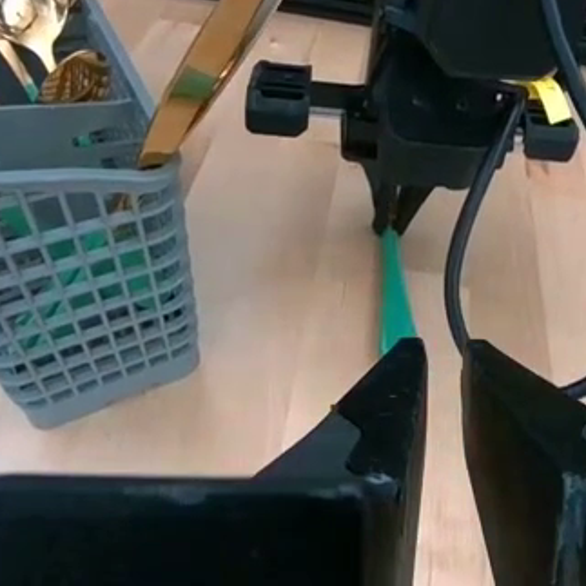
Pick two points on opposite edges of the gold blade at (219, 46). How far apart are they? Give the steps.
True span ≈ 1.4 cm
Endpoints: (199, 33), (241, 61)
Span in pixels = √((241 - 199)² + (61 - 33)²) = 50 px
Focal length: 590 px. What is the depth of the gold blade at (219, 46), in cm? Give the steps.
Distance from the camera = focal length × true span / span in pixels = 590 × 1.4 / 50 = 16.5 cm
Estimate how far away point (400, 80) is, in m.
0.266
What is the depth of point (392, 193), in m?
0.350
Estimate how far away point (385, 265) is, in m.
0.359
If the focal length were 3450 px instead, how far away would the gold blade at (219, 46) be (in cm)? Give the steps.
Distance from the camera = focal length × true span / span in pixels = 3450 × 1.4 / 50 = 96.6 cm
